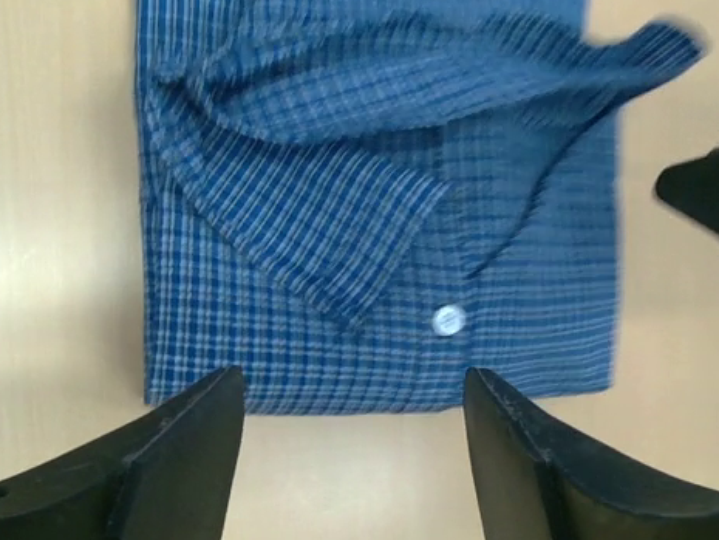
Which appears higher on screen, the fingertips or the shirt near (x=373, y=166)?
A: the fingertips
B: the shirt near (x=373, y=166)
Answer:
B
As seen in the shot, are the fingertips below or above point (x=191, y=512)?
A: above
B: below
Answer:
A
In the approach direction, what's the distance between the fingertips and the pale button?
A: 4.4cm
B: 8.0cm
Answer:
B
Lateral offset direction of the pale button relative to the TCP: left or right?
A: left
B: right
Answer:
B
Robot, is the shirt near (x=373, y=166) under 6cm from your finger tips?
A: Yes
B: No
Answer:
B
